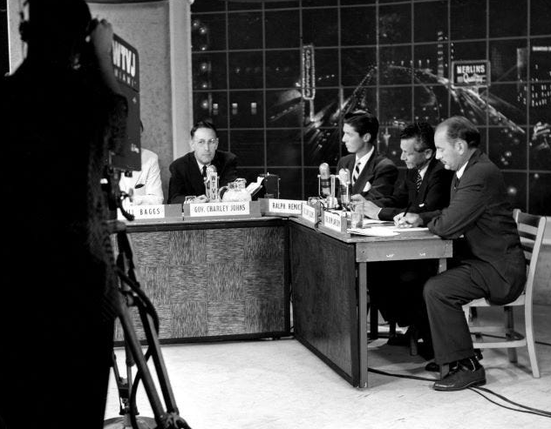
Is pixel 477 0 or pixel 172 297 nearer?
pixel 172 297

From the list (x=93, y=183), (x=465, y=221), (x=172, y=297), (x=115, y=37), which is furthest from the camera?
(x=172, y=297)

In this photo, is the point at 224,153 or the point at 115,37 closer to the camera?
the point at 115,37

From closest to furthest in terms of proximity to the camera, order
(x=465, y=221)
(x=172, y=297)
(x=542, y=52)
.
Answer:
(x=465, y=221) < (x=172, y=297) < (x=542, y=52)

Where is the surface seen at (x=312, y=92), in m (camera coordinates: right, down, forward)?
(0.32, -1.05, 7.22)

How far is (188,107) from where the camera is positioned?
714 cm

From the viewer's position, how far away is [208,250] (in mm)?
5387

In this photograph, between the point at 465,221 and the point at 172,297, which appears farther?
the point at 172,297

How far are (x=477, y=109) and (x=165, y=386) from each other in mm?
4759

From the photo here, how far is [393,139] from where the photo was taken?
7.08 metres

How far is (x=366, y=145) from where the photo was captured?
5.81m

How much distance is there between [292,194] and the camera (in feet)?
23.9

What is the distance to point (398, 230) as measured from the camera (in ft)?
15.4

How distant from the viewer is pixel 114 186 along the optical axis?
103 inches

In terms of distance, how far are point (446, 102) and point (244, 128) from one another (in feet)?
5.68

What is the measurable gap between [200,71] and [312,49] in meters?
0.98

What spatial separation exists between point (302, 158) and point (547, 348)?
2733 millimetres

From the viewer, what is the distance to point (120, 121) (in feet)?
7.77

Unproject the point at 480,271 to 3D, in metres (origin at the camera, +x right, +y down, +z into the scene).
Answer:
(1.11, 0.31, 4.57)

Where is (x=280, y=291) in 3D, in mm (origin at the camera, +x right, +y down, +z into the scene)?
(31, 504, 5509)

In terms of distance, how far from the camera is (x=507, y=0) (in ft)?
21.9

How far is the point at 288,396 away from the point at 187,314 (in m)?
1.21

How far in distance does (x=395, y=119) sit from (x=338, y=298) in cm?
280
